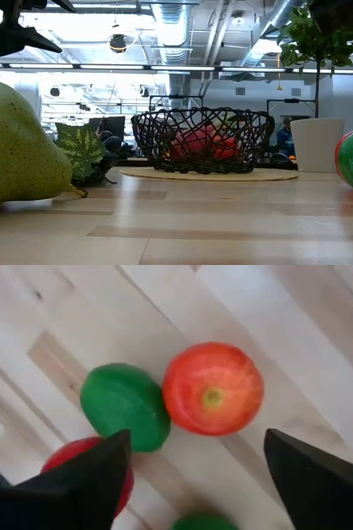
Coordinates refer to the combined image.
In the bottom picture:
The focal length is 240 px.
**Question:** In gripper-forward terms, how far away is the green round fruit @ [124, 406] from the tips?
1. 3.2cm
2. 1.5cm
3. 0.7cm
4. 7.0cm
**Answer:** 4

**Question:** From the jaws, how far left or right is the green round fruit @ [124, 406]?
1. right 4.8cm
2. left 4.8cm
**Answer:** 2

